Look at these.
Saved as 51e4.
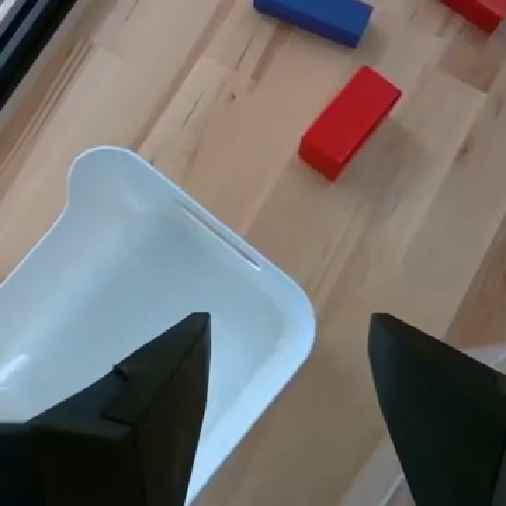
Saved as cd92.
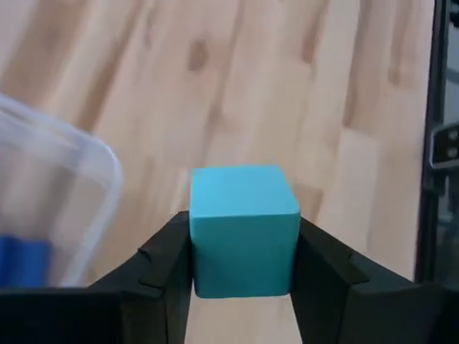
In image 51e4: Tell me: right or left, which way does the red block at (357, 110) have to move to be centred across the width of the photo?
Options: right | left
left
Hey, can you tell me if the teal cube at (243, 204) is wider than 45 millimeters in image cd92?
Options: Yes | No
No
